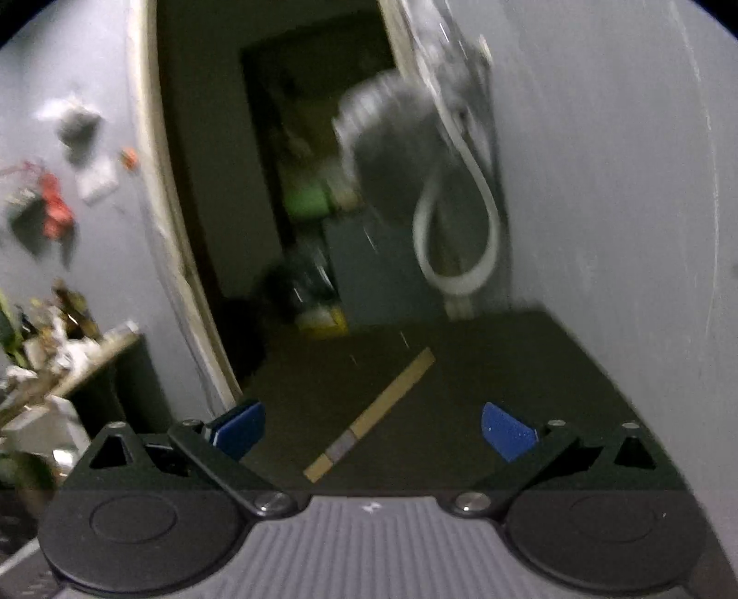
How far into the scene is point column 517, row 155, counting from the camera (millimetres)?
It's roughly 512mm from the lens.
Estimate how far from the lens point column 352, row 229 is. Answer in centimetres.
Roughly 113.9cm.
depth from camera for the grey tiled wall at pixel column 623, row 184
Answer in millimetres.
Close to 241mm.
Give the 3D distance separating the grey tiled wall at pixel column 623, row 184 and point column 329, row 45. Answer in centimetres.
Close to 211.4cm.
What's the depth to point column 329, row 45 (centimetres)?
Looks like 157.9cm.
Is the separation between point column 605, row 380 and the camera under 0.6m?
Yes
